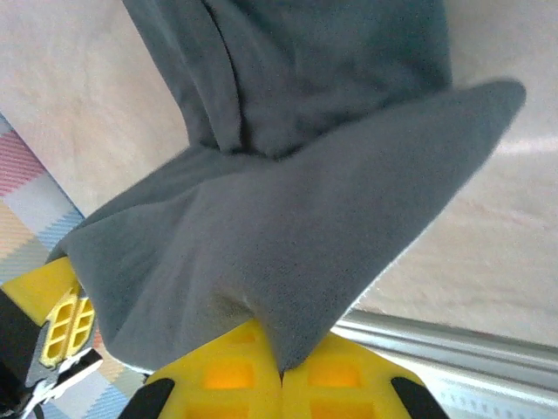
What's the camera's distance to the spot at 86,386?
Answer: It's roughly 69.6 centimeters from the lens.
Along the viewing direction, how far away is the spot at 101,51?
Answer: The camera is 33.7 centimeters from the spot at 101,51.
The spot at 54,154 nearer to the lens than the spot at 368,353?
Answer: no
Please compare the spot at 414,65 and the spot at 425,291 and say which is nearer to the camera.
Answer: That's the spot at 414,65.
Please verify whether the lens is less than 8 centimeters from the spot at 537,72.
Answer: no
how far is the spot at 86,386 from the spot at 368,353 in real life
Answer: It's about 81.5 centimeters.
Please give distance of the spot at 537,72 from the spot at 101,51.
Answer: It's about 35.8 centimeters.
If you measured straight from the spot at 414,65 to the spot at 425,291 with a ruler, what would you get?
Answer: 21.1 centimeters
